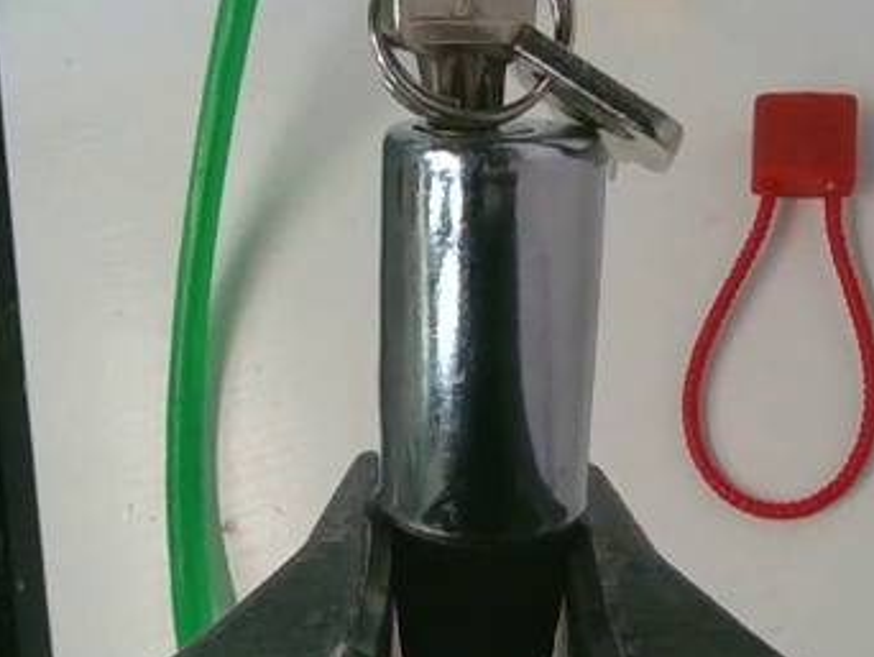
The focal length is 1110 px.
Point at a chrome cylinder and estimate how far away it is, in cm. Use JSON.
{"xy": [494, 195], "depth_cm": 9.8}
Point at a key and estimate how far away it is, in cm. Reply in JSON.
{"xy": [645, 136], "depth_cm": 10.5}
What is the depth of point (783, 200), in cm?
37.4
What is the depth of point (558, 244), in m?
0.100
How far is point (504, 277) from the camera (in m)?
0.100
